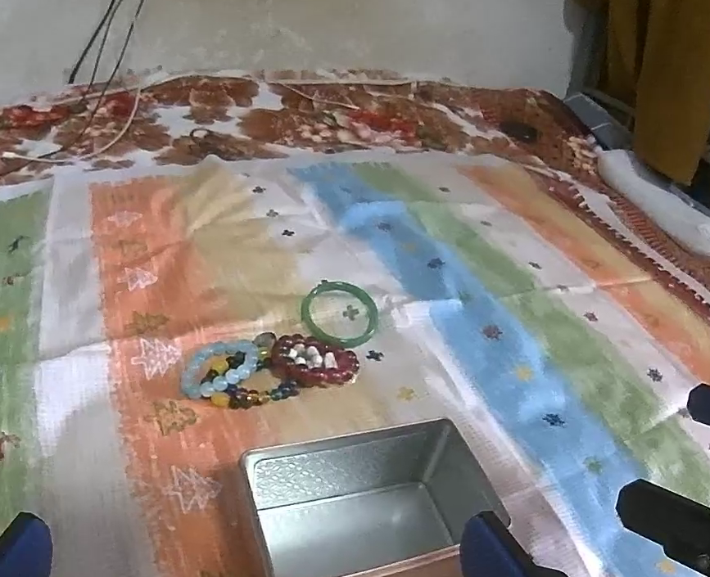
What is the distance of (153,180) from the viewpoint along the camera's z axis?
699 mm

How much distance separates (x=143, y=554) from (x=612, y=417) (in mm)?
441

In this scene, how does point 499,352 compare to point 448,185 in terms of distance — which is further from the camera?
point 448,185

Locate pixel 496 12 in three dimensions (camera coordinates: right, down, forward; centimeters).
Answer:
(41.0, -75.1, 118.3)

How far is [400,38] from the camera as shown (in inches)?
45.02

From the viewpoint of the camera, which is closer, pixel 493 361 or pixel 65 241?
pixel 493 361

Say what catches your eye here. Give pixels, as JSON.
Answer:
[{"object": "dark multicoloured bead bracelet", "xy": [247, 398]}, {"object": "green bangle", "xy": [337, 312]}, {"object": "light blue bead bracelet", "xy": [218, 366]}, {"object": "red-and-white bead bracelet", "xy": [314, 362]}]

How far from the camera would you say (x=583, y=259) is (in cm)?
74.3

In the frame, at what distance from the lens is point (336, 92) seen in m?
1.066

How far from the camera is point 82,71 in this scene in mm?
894

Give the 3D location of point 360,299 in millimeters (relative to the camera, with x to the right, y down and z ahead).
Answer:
(6, 10, 504)

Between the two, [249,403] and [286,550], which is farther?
[249,403]

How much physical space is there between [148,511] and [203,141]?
70.7cm

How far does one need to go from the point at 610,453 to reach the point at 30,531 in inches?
18.25

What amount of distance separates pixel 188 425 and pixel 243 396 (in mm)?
52

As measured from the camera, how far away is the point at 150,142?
2.662 feet

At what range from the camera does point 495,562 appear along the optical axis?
0.091m

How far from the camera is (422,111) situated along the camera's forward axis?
109.3cm
